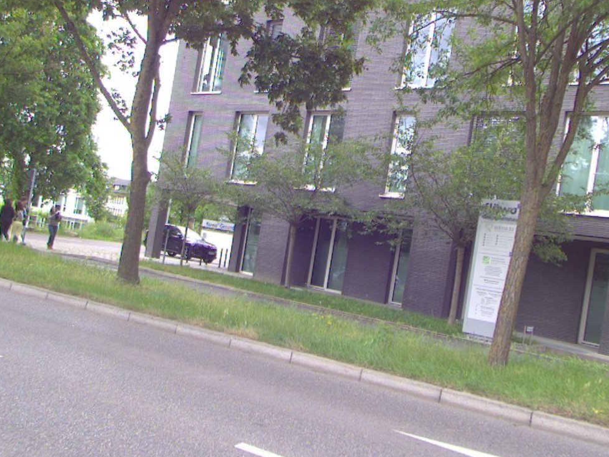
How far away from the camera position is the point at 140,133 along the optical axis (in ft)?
40.1

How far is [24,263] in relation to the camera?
14111 mm

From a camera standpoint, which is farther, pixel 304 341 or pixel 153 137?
pixel 153 137

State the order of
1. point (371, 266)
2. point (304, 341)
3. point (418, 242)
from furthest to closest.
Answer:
point (371, 266) → point (418, 242) → point (304, 341)

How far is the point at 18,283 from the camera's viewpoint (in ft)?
36.5

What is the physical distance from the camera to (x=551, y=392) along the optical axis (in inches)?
279

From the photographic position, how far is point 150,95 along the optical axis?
499 inches

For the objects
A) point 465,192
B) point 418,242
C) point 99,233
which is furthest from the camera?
point 99,233

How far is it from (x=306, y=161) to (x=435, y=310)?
228 inches

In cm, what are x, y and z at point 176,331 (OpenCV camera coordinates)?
(-186, 145, 893)

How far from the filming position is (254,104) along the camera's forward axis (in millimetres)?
23837

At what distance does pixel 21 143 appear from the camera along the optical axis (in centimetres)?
3606

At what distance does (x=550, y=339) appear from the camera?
57.7ft

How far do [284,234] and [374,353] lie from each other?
14.4m

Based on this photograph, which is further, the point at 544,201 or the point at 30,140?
the point at 30,140

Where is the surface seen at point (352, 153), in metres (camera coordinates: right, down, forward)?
(1.40, -2.09, 17.88)

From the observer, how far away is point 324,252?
24.4 m

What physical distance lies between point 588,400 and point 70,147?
34.6 metres

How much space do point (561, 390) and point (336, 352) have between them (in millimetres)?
2741

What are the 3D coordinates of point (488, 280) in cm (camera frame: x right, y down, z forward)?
(406, 111, 1358)

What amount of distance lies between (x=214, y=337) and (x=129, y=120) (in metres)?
5.64

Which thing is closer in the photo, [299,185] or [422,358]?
[422,358]

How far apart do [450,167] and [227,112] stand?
11773 mm
